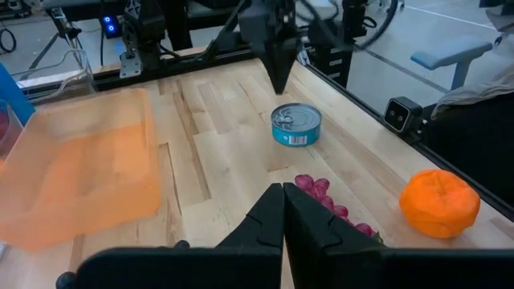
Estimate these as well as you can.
Suppose you stand behind the camera facing the same way. Which shoulder, right or left, is the orange tray seen at (79,169) closer to?
(a) right (b) left
b
If you cut the picture in two and binned the half without the orange tray seen at (79,169), which half, right or left, did you bin?
(a) left (b) right
b
